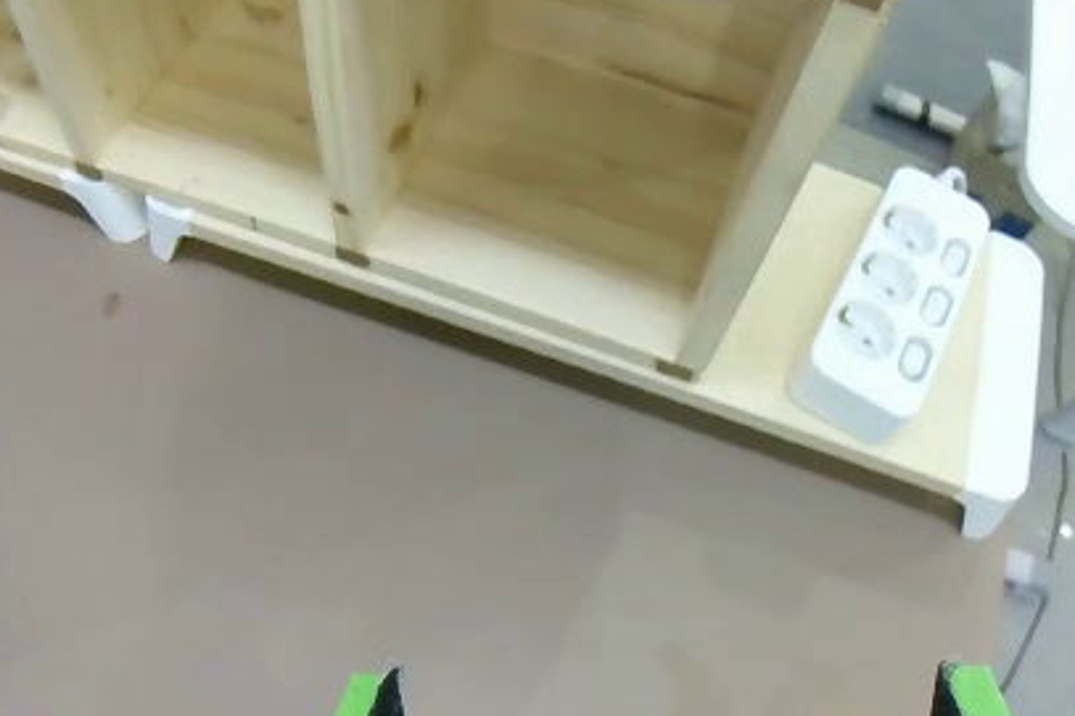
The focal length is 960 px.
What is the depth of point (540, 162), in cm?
54.8
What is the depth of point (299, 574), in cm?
49.6
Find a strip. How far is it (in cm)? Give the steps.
Pixel: (886, 305)
Endpoints: (844, 275), (952, 325)
Size in the image = sqrt((952 - 844)^2 + (325 - 275)^2) = 119 px
Physical size: about 6.9 cm
Distance = focal length * physical size / size in the image = 960 * 6.9 / 119 = 55.7 cm
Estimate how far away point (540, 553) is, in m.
0.527
